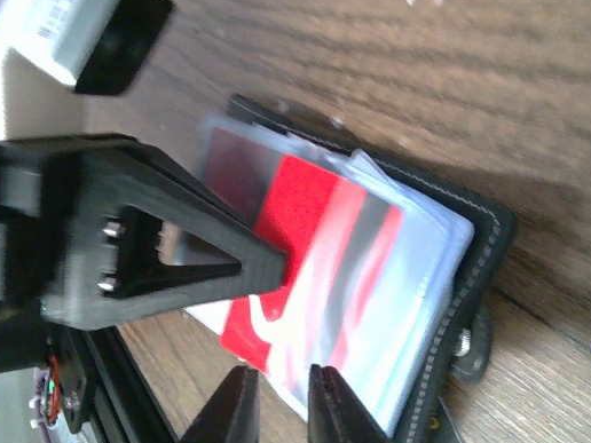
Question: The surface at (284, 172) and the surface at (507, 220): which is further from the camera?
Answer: The surface at (284, 172)

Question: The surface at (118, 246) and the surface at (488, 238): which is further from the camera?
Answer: The surface at (118, 246)

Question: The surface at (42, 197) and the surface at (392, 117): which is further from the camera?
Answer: The surface at (392, 117)

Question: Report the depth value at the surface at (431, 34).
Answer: ~14.5 cm

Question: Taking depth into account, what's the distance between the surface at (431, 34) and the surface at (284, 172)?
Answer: ~6.6 cm

